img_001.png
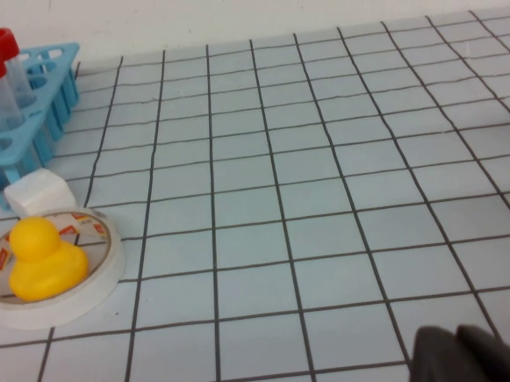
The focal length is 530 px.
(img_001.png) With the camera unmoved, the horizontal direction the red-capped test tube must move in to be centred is right.
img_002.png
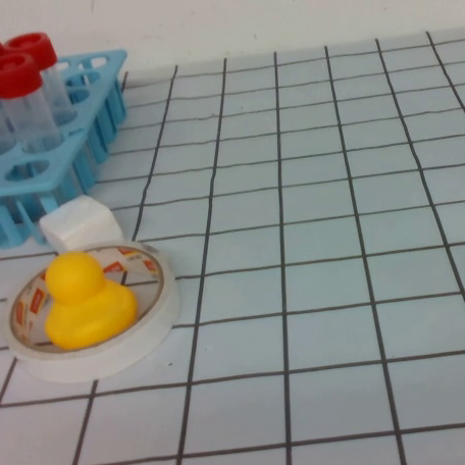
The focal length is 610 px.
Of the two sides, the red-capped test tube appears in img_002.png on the left.
